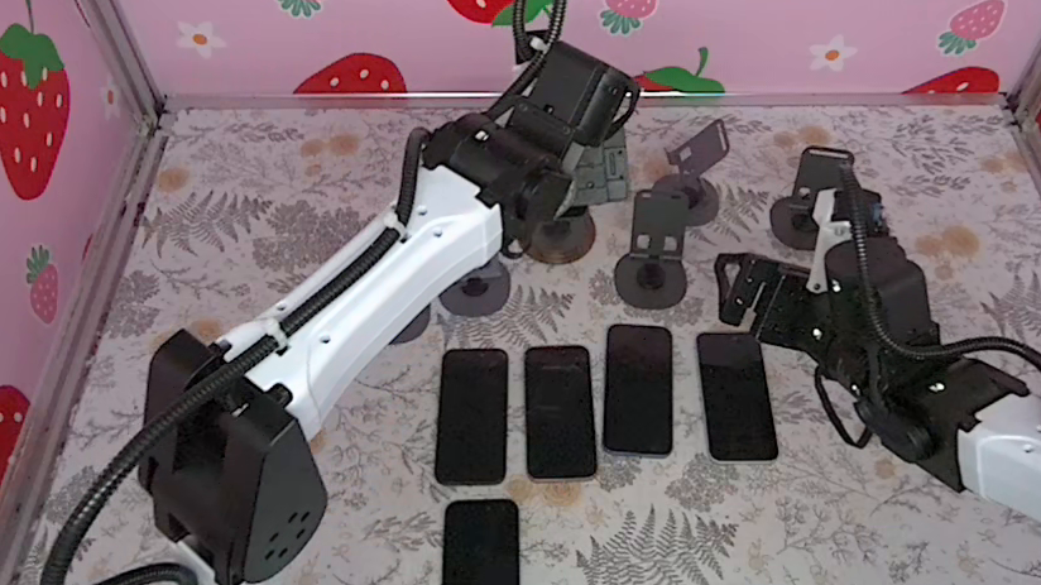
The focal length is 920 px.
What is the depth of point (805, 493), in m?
0.895
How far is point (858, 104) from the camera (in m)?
1.235
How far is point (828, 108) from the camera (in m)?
1.229
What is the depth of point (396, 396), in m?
0.967
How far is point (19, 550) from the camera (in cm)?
88.5
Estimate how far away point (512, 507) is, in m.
0.882
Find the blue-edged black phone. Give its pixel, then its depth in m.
(638, 355), 1.001 m
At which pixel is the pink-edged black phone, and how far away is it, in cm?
(559, 406), 95.2 cm
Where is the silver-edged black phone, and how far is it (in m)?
(739, 420), 0.937 m
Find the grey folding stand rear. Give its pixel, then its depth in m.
(695, 153), 1.080 m
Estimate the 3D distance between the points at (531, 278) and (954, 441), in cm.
54.6
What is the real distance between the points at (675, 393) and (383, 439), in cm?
30.3
